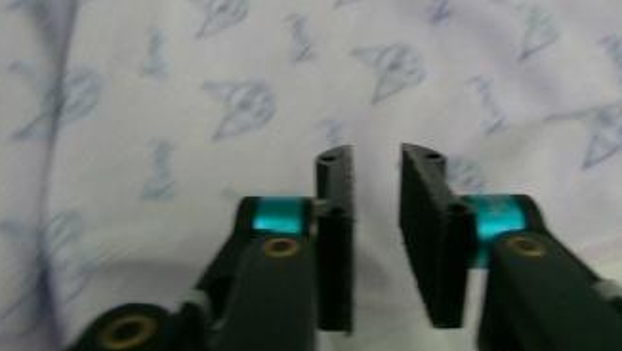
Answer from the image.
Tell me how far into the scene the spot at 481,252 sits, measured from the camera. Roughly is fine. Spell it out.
Eight centimetres
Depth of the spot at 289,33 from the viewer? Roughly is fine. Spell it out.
Seventeen centimetres
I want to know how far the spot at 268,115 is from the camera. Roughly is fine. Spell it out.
Fifteen centimetres
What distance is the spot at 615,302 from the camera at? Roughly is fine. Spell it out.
Six centimetres
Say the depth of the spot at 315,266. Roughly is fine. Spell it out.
Seven centimetres
